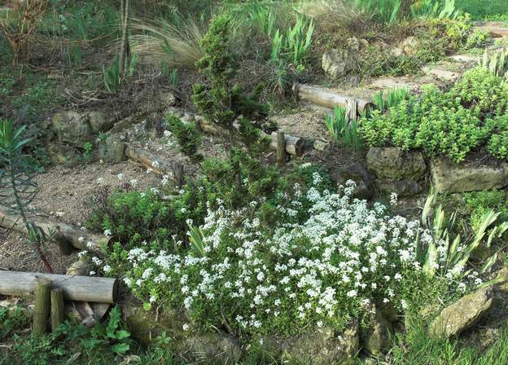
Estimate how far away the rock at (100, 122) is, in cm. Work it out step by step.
Edge pixels: (87, 119), (114, 119)
True span ≈ 34.4 cm
Span in pixels = 114 - 87 = 27 px
Focal length ≈ 550 px
Distance = focal length × true span / span in pixels = 550 × 34.4 / 27 = 700.7 cm
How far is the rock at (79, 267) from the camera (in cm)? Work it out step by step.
Edge pixels: (66, 270), (89, 270)
True span ≈ 20.4 cm
Span in pixels = 89 - 66 = 23 px
Distance = focal length × true span / span in pixels = 550 × 20.4 / 23 = 487.8 cm
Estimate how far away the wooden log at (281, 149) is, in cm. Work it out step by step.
Edge pixels: (280, 131), (281, 163)
True span ≈ 37.1 cm
Span in pixels = √((281 - 280)² + (163 - 131)²) = 32 px
Distance = focal length × true span / span in pixels = 550 × 37.1 / 32 = 637.7 cm
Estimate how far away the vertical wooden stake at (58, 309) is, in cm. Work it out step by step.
Edge pixels: (54, 288), (54, 331)
True span ≈ 34.8 cm
Span in pixels = 331 - 288 = 43 px
Distance = focal length × true span / span in pixels = 550 × 34.8 / 43 = 445.1 cm
